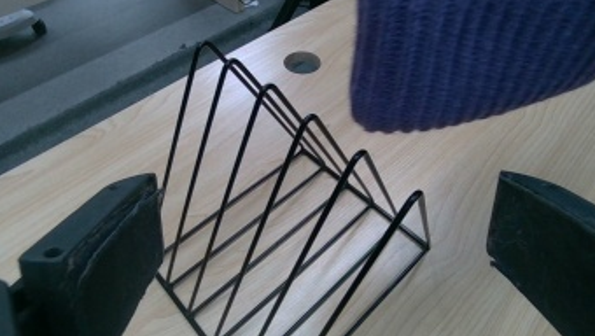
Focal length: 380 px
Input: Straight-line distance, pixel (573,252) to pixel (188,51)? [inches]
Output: around 61.8 inches
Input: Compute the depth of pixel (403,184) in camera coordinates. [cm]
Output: around 38.4 centimetres
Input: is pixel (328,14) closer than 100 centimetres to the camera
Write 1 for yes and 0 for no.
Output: 1
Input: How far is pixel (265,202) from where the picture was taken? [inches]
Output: around 14.4 inches
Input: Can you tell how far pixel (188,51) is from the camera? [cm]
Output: around 148.6 centimetres
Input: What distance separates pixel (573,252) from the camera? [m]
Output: around 0.071 metres
